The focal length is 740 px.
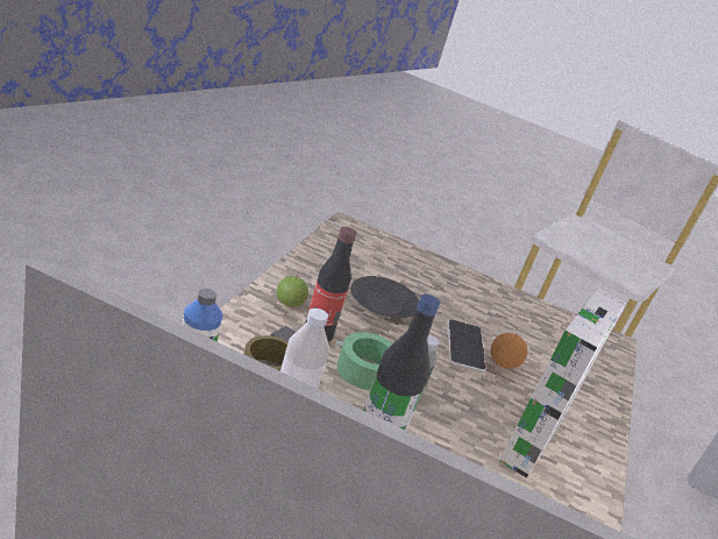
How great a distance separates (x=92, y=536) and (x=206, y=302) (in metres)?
0.389

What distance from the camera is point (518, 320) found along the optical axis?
1691 mm

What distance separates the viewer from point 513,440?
1.229 meters

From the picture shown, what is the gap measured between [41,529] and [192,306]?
1.285 ft

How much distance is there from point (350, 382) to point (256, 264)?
5.004 ft

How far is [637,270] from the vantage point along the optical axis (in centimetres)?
254.2

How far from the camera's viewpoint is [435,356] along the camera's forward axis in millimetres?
1331

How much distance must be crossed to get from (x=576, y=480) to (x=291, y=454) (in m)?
0.662

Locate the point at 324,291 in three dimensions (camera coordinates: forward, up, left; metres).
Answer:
(1.364, -0.041, 0.064)

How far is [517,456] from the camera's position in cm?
123.5

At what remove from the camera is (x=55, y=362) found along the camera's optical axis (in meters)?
0.895

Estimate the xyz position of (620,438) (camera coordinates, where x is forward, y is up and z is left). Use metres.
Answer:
(1.406, -0.329, -0.510)

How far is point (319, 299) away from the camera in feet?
4.514

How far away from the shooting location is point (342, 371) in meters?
1.341

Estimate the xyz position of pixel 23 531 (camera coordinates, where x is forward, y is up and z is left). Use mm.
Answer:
(1061, -370, 473)

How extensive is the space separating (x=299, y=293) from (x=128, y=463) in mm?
597

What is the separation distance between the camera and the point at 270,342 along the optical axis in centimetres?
131.2

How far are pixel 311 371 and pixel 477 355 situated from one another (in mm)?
481
